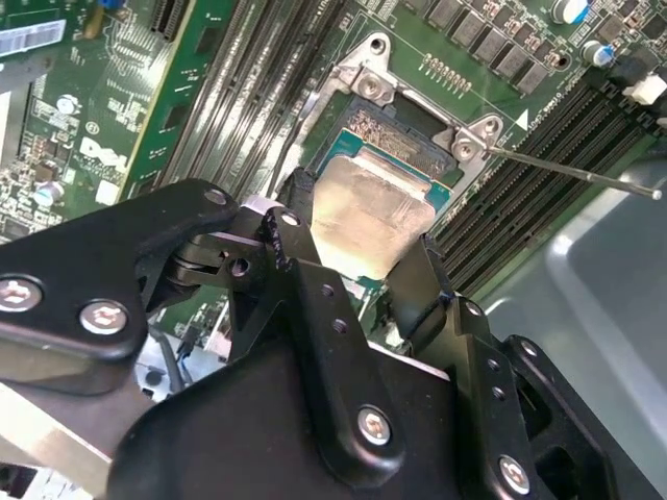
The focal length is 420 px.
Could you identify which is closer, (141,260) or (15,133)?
(141,260)

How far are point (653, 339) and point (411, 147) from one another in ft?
0.36

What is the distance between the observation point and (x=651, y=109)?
14.8 cm

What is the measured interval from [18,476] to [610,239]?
30.4 centimetres

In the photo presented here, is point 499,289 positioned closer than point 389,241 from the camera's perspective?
No

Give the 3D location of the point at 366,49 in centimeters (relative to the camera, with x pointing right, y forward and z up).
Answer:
(1.3, 15.0, 7.2)

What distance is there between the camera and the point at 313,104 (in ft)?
0.53

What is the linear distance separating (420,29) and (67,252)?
0.13 m

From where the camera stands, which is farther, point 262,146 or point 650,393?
point 262,146

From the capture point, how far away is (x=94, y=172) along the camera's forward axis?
18.1cm

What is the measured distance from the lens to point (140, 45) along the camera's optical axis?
0.15 meters

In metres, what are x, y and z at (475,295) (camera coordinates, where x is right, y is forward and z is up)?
(0.075, 0.215, -0.025)

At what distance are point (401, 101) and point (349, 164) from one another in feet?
0.15

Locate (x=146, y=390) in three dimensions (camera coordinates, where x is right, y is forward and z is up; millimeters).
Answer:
(-126, 279, -96)

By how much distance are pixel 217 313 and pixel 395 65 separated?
0.15m

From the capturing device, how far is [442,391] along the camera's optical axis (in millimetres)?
88

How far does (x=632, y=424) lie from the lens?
0.13 meters

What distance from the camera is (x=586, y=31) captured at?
0.477 feet

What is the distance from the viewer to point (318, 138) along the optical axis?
16.9 cm

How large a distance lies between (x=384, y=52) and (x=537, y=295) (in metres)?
0.13

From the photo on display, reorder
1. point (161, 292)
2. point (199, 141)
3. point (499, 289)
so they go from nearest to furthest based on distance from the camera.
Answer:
1. point (161, 292)
2. point (199, 141)
3. point (499, 289)

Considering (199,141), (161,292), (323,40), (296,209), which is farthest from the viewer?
(199,141)

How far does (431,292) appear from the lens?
129mm
